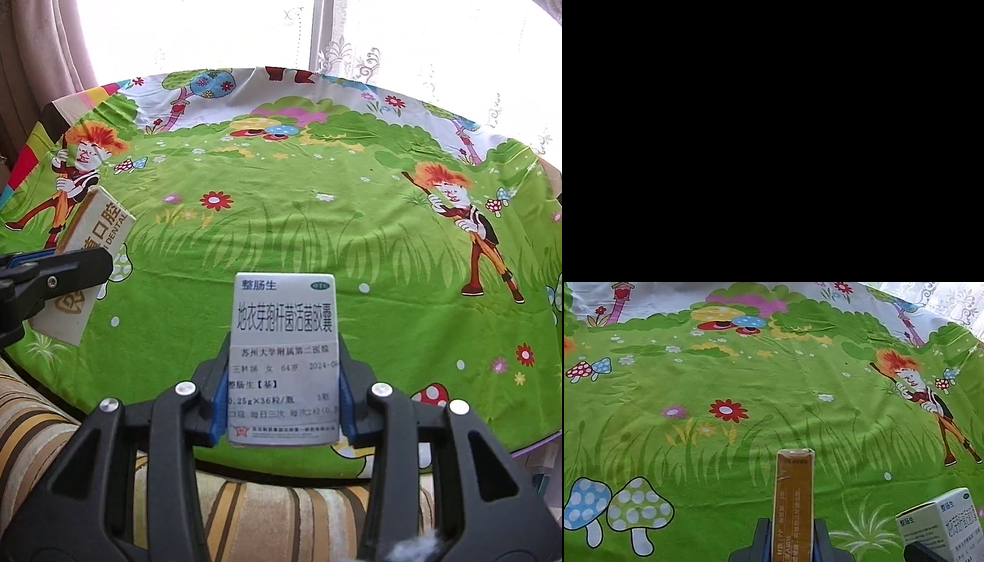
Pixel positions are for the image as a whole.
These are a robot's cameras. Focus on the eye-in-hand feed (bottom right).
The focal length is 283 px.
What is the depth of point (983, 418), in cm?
43.2
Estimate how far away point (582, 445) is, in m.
0.219
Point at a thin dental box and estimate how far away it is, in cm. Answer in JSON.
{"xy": [792, 548], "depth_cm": 9.8}
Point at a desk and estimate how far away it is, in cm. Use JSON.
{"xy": [748, 374], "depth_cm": 34.0}
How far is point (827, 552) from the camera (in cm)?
9.4
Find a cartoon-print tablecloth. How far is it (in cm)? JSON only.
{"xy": [702, 457], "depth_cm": 25.5}
